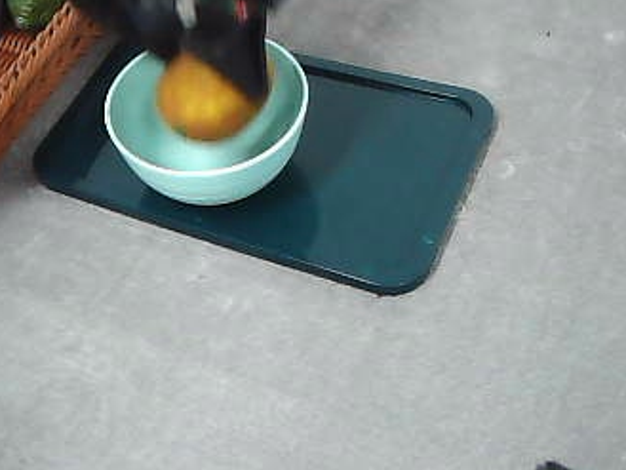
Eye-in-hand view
[request] Is it the case that the surface at (x=19, y=44) lies farther from the camera than the surface at (x=594, y=274)?
[A] No [B] Yes
[reply] B
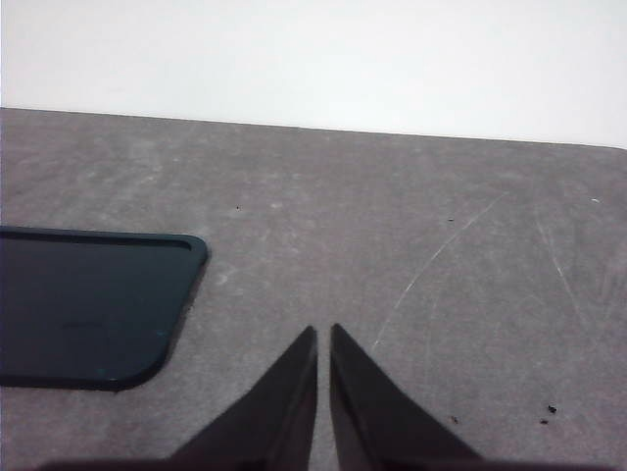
[request] Is it the case that the surface at (x=346, y=337) lies farther from the camera than the surface at (x=223, y=407)?
[A] No [B] Yes
[reply] A
